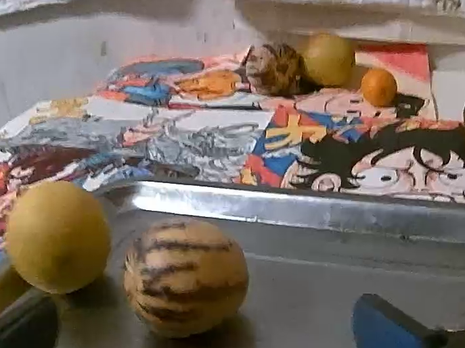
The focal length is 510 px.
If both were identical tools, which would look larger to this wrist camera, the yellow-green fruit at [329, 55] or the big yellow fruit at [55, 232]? the big yellow fruit
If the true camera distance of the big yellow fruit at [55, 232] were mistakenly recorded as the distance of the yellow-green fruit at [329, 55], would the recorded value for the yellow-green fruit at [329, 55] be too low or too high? too low
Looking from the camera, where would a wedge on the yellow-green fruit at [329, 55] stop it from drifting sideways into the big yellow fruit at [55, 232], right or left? left
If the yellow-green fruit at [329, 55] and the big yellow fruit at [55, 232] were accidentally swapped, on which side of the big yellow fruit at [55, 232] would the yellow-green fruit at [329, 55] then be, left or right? left
